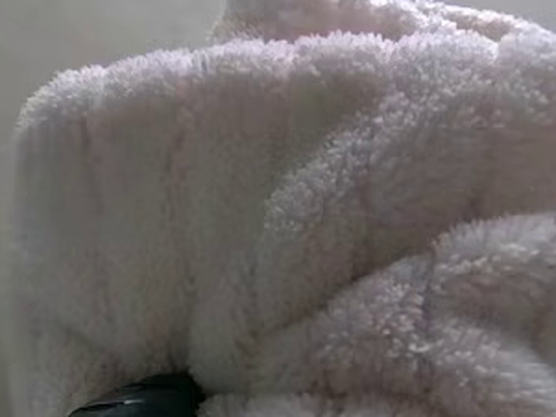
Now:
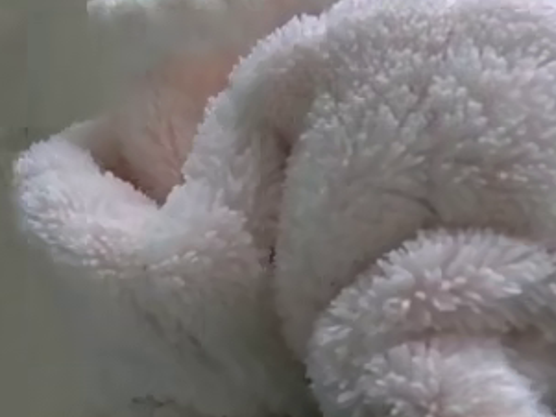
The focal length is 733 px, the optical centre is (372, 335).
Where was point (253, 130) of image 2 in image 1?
moved
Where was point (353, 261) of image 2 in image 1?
moved
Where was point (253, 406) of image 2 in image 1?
moved
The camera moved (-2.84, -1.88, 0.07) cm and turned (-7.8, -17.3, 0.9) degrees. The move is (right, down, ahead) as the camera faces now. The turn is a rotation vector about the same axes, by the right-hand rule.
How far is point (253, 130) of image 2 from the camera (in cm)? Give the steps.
Match in image 1: it moved, so can't triangulate
Estimated depth ≈ 7.4 cm
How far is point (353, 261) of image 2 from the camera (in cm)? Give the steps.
Match in image 1: it moved, so can't triangulate
Estimated depth ≈ 7.0 cm
